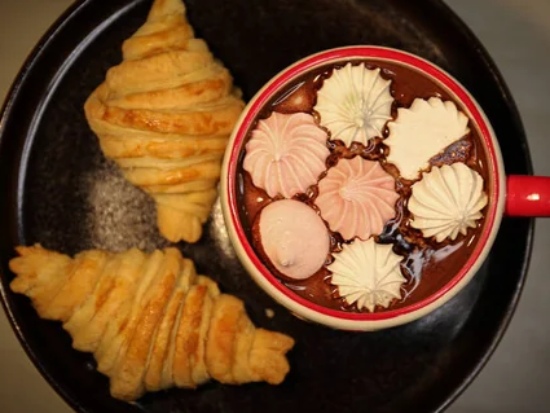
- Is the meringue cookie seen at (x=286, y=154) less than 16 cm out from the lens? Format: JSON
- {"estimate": false}
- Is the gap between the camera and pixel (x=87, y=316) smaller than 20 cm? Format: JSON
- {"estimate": false}
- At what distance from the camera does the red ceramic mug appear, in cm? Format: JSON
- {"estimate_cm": 32.9}
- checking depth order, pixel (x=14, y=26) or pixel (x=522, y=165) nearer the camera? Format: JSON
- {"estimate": "pixel (x=522, y=165)"}
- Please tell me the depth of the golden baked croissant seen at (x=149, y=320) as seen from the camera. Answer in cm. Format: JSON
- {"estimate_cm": 35.6}
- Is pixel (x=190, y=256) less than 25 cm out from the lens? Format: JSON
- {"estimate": false}
